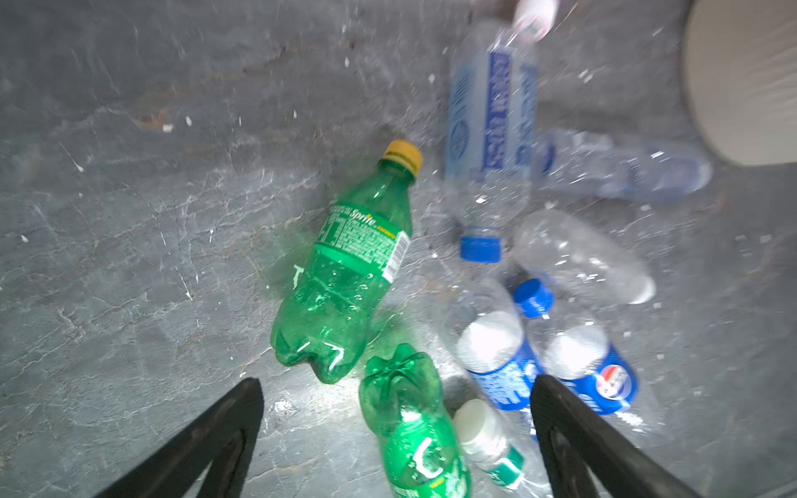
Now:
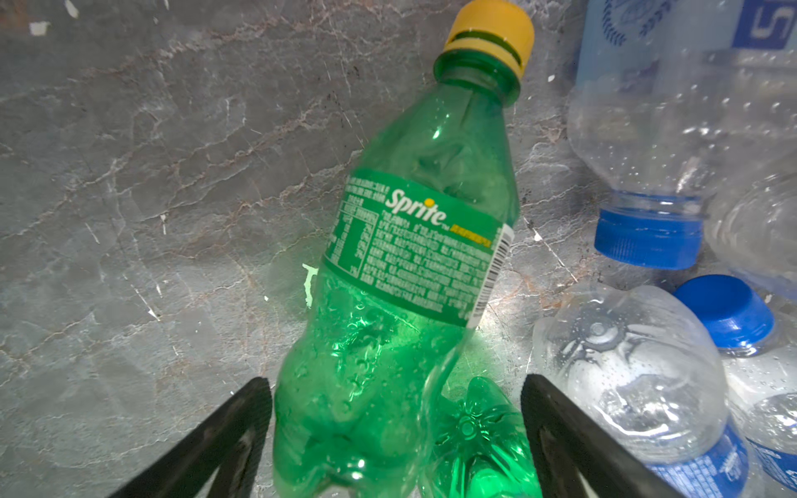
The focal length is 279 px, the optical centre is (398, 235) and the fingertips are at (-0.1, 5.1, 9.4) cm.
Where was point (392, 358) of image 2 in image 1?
[345, 291]
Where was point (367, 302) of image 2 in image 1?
[335, 260]
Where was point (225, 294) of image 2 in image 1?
[240, 283]
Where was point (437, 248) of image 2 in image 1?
[370, 235]
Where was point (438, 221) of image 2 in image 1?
[371, 224]
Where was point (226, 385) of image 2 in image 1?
[228, 351]
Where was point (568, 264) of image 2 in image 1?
[453, 273]
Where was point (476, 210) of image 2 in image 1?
[389, 222]
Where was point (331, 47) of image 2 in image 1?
[323, 149]
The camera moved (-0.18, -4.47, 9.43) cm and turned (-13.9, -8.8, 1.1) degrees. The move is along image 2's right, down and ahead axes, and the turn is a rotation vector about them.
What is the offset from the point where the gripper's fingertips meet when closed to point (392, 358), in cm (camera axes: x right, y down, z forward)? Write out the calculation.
Match in image 1: (345, 291)
Lens distortion: small
Without the rotation = (345, 291) rotated by (13.9, 8.8, -1.1) degrees = (390, 223)
Disparity in y = 223 - 358 = -135 px
Pixels from centre = 223 - 235 = -12 px
Depth = (focal length * move down - pixels from centre * move ahead) / disparity = (279 * (-4.47) - (-12) * 9.43) / (-135) = (-1247.13 - (-113.16)) / (-135) = -1133.97 / (-135) = 8.4 cm
Right of the camera ≈ -0.2 cm
Down from the camera ≈ 3.5 cm
Offset = (right, down, depth) - fingertips = (-0.2, 3.5, 8.4) - (-0.1, 5.1, 9.4) = (-0.1, -1.6, -1.0) cm
Is that point where the fingertips would close? no
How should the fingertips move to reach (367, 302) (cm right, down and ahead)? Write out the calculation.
Match in image 1: (335, 260)
Lens distortion: small
Without the rotation = (335, 260) rotated by (13.9, 8.8, -1.1) degrees = (379, 193)
Disparity in y = 193 - 302 = -109 px
Pixels from centre = 193 - 235 = -42 px
Depth = (focal length * move down - pixels from centre * move ahead) / disparity = (279 * (-4.47) - (-42) * 9.43) / (-109) = (-1247.13 - (-396.06)) / (-109) = -851.07 / (-109) = 7.8 cm
Right of the camera = (x - centre x) * depth / focal length = (367 - 398) * 7.8 / 279 = -0.9 cm
Down from the camera = (y - centre y) * depth / focal length = (302 - 235) * 7.8 / 279 = 1.9 cm
Offset = (right, down, depth) - fingertips = (-0.9, 1.9, 7.8) - (-0.1, 5.1, 9.4) = (-0.8, -3.2, -1.6) cm
Is that point where the fingertips would close? no
